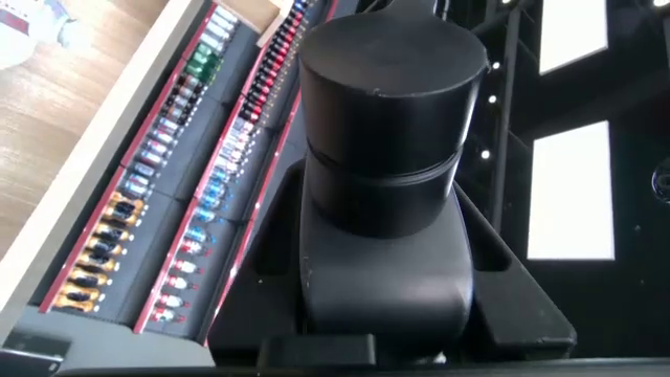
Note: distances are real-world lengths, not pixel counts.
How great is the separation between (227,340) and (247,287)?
0.042 feet

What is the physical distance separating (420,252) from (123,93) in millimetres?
552

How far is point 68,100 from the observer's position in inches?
22.59

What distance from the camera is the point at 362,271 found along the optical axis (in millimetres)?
70

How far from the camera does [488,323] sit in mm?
68

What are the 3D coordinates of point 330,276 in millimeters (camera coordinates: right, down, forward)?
(-1, 18, 69)

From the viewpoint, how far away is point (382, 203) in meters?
0.068

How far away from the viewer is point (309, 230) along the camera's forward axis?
0.077m

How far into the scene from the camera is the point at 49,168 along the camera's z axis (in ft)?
1.817

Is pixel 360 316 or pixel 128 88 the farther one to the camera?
pixel 128 88

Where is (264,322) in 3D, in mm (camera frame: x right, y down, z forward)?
(-15, 27, 70)

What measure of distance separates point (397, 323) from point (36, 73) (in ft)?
2.426

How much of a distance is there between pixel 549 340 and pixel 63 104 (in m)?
0.731

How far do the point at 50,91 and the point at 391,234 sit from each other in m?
0.713

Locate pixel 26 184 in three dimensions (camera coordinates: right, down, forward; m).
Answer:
(-0.492, -0.007, 0.537)

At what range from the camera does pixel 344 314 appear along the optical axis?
0.070 meters

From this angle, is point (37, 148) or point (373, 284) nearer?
point (373, 284)

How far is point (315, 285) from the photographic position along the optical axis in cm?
6.9

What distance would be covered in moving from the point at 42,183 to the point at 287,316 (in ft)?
2.190

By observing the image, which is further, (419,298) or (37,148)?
(37,148)

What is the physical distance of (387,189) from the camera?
6.7 cm
